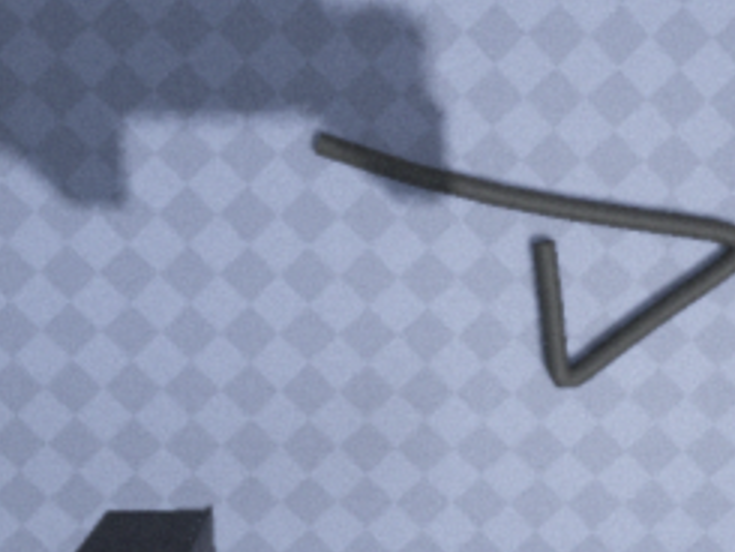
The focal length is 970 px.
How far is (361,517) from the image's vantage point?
0.928 ft

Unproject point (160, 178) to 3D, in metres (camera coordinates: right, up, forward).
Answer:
(-0.056, 0.027, 0.268)

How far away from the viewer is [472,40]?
0.259 m

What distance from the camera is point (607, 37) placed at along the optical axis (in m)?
0.257

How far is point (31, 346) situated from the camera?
277 millimetres

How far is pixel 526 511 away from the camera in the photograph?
11.07 inches

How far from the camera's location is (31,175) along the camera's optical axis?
26.9 cm

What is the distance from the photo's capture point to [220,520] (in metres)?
0.284

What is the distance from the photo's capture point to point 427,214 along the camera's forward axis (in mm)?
267

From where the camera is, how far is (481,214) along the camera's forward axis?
26.7cm
